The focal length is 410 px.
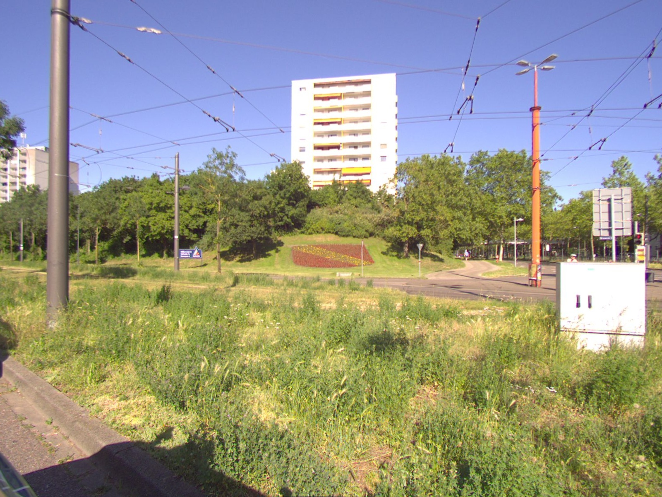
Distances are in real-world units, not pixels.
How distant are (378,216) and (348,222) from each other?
410 cm

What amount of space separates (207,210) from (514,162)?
50.8m

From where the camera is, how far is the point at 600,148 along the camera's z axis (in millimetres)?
15065

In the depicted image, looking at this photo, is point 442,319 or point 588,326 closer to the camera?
point 588,326

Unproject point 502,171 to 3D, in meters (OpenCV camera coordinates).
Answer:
(29.06, -12.61, 71.05)

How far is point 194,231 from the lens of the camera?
2374 inches

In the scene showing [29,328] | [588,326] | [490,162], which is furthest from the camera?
[490,162]

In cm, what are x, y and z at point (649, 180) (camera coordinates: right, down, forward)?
(3518, -728, 4700)

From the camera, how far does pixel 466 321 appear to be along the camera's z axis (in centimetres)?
944

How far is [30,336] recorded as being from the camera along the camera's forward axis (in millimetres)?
6087

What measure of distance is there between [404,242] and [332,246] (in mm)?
9734

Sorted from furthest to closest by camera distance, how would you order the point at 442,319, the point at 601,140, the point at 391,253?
1. the point at 391,253
2. the point at 601,140
3. the point at 442,319

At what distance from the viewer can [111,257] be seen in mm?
64097

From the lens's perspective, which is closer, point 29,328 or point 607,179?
point 29,328

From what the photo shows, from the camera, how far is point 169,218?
2060 inches

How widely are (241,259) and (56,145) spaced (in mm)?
41621

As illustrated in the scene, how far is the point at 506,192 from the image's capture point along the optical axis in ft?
250

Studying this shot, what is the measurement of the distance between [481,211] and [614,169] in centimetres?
1934

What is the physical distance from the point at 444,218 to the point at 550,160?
20926 mm

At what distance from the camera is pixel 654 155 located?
154ft

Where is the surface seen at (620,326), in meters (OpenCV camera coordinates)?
(4.44, 1.17, 6.53)

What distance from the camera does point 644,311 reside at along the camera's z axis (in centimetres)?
643

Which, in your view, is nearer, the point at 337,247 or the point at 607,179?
the point at 337,247
